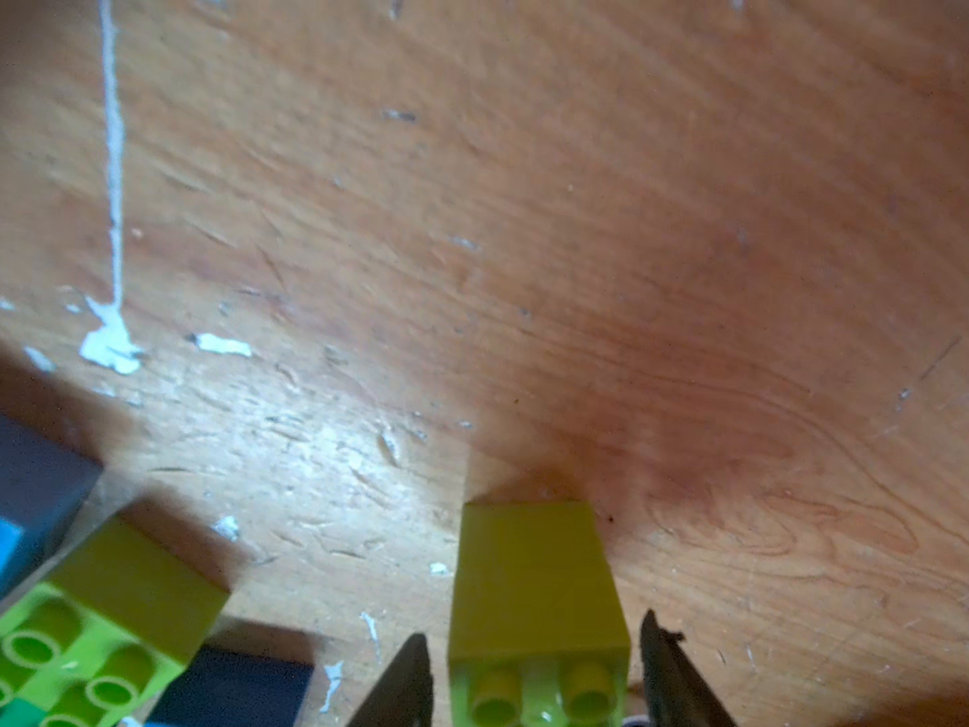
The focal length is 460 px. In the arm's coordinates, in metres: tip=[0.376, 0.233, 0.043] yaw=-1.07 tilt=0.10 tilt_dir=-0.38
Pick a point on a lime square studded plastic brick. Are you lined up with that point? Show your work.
Lime square studded plastic brick: pixel (539, 620)
Going straight down, the gripper lands at: (543, 660)
Gap right in the image: about -0.002 m
Gap up in the image: about 0.016 m
Image right, in the arm's axes = (cos(yaw), sin(yaw)) = (cos(-1.07), sin(-1.07)) = (0.480, -0.877)
Image up, in the arm's axes = (-sin(yaw), cos(yaw)) = (0.877, 0.480)
Move = gap right * image right + gap up * image up = -0.002 * (0.480, -0.877) + 0.016 * (0.877, 0.480) = (0.013, 0.009) m
Goal = tip + move = (0.376, 0.233) + (0.013, 0.009) = (0.389, 0.242) m
Distance to move = sqrt(0.013^2 + 0.009^2) = 0.016 m
Lined up (within 0.02 m)? 0.016 < 0.02, so yes
